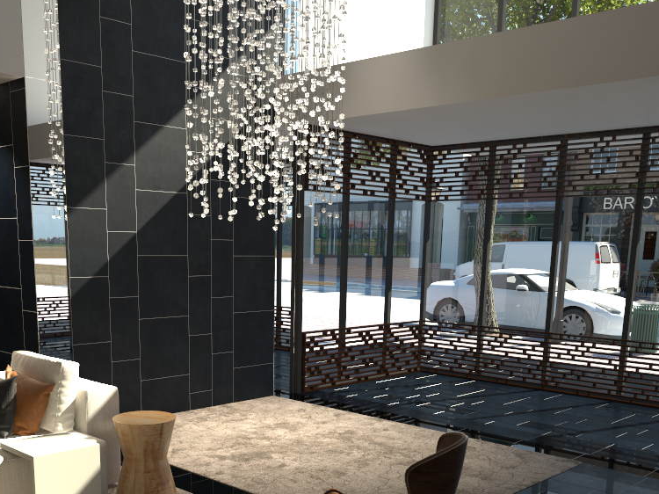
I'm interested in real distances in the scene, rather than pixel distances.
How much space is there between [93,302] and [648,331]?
5.56 m

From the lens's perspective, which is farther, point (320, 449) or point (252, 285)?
point (252, 285)

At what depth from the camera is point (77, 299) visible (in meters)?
6.26

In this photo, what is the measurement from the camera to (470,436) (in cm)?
641

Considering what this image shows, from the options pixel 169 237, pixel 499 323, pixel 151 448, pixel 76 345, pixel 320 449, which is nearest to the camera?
pixel 151 448

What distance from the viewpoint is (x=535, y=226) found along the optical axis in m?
8.88

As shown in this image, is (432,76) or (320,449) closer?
(320,449)

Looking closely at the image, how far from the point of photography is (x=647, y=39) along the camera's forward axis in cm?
585

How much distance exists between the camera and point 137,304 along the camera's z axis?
669 centimetres

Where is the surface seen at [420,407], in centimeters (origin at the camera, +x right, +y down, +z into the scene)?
(93, 161, 756)

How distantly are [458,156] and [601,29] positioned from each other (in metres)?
3.58

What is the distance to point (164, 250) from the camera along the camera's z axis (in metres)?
6.92

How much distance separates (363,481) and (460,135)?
16.0 ft

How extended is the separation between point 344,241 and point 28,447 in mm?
5130

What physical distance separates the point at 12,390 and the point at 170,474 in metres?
1.09

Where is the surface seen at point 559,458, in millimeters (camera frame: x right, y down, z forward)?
(1784, 1622, 5741)

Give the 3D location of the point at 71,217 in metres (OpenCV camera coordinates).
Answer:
(-2.09, -0.23, 6.24)

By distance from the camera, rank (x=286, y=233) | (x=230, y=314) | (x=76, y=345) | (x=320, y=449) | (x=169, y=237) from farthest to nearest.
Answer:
(x=286, y=233)
(x=230, y=314)
(x=169, y=237)
(x=76, y=345)
(x=320, y=449)

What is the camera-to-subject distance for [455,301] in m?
9.55

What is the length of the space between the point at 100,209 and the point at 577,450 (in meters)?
4.40

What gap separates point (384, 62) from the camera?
7.43 meters

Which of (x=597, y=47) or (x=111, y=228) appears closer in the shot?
(x=597, y=47)

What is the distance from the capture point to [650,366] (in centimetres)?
786
